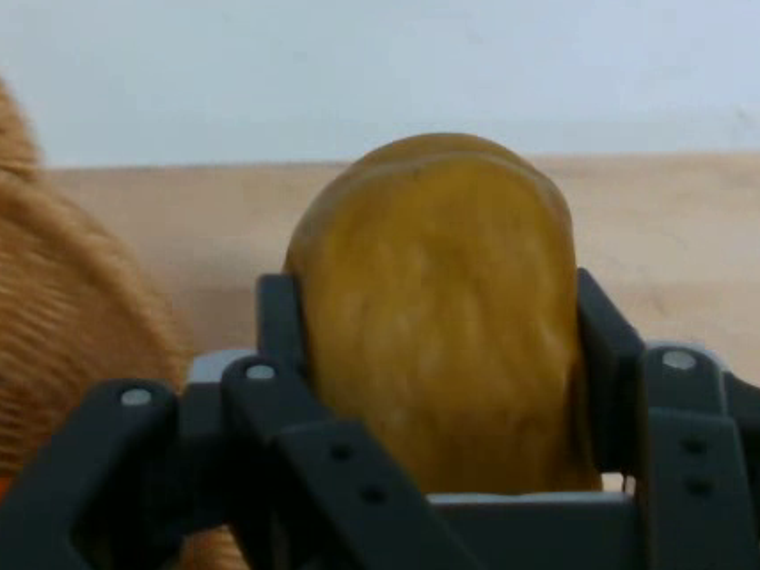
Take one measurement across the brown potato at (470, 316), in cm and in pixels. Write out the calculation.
Real size ≈ 4.2 cm
Opposite edges: (308, 335), (576, 304)
Size in pixels = √((576 − 308)² + (335 − 304)²) = 270 px
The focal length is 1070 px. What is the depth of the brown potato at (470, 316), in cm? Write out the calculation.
Depth = focal length × real size / size in pixels = 1070 × 4.2 / 270 = 16.6 cm
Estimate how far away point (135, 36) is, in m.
0.42
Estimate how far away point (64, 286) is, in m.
0.29
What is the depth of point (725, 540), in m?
0.10
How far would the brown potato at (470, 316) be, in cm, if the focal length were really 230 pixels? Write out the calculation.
Depth = focal length × real size / size in pixels = 230 × 4.2 / 270 = 3.6 cm
